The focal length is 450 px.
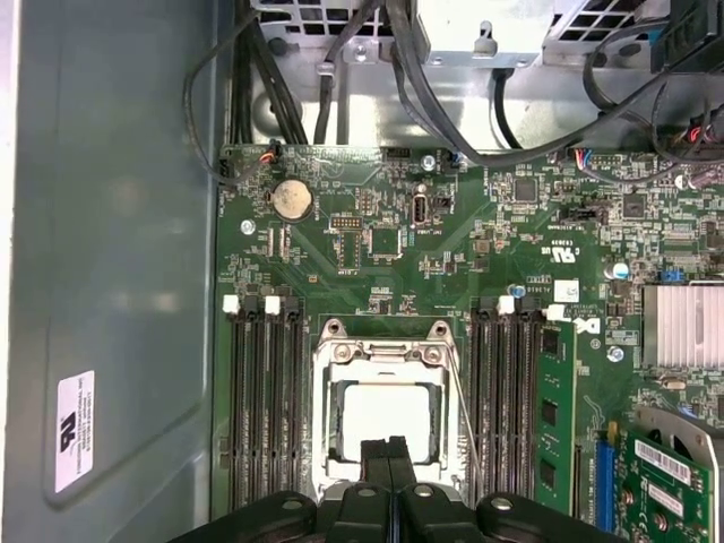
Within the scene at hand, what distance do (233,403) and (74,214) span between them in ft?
0.449

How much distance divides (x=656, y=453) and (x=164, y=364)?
21.1cm

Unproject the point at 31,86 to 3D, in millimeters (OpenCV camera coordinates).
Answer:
(-70, -41, 95)

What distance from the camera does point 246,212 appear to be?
23.7 centimetres

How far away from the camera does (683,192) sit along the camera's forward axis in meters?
0.237

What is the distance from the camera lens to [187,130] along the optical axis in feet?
0.659

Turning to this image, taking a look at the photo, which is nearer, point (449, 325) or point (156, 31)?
point (156, 31)

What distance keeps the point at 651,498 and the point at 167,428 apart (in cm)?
21.1

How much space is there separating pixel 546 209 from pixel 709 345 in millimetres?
106

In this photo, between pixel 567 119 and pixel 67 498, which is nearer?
pixel 67 498

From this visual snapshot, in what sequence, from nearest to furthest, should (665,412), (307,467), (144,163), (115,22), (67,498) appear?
1. (67,498)
2. (115,22)
3. (144,163)
4. (665,412)
5. (307,467)

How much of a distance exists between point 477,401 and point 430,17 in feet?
0.576

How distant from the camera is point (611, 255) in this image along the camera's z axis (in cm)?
23.6

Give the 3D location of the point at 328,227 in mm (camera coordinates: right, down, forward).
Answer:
(-16, -25, 236)

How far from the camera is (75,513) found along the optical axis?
0.126 meters

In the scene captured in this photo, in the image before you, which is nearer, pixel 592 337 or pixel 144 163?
pixel 144 163

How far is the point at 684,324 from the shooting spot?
0.737 feet

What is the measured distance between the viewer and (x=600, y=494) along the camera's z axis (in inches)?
9.01

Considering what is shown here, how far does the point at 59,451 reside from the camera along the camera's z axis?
118 millimetres

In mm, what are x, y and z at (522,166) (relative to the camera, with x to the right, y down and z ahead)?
(86, -58, 237)

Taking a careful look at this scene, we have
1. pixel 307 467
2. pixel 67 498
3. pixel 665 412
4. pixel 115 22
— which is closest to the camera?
pixel 67 498

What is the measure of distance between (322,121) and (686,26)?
0.552ft

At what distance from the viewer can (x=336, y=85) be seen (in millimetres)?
253
